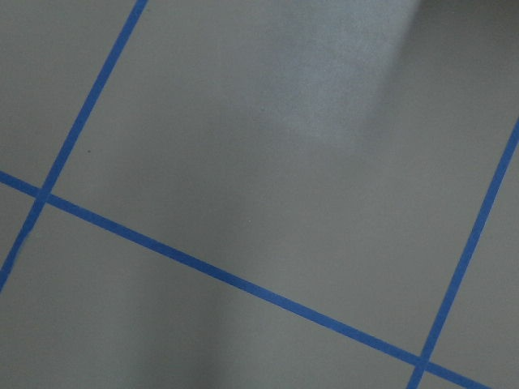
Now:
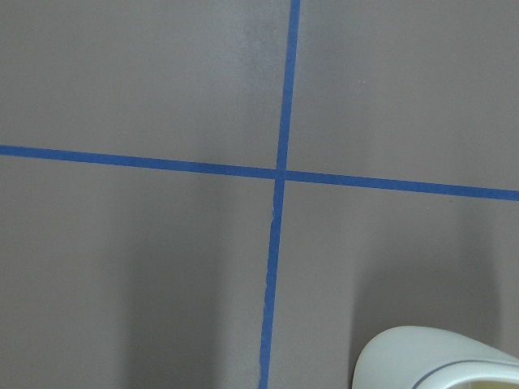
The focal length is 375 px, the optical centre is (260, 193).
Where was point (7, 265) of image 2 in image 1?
[129, 366]
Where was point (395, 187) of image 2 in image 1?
out of view
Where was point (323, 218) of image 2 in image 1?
out of view
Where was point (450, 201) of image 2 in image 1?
out of view
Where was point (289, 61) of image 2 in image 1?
[466, 251]
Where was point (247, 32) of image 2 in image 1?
[436, 208]
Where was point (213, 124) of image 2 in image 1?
[373, 291]
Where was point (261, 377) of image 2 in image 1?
out of view
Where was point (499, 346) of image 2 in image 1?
out of view
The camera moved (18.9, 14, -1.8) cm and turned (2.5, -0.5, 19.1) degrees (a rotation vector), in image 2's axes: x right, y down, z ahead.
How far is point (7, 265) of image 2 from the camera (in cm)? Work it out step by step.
Match in image 1: (129, 366)
Lens distortion: small
With the camera's turn undone = (129, 366) rotated by (-2.5, 0.5, -19.1) degrees = (197, 419)
Parallax in x = 197 - 7 = 190 px
Pixels from centre = 197 - 260 = -63 px
Depth = (focal length · move right - pixels from centre · move ahead) / parallax = (375 · 18.9 - (-63) · (-1.8)) / 190 = (7087.5 - 113.4) / 190 = 6974.1 / 190 = 36.7 cm
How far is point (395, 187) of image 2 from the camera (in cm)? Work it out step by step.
Match in image 1: out of view, so can't triangulate
Depth ≈ 37.6 cm
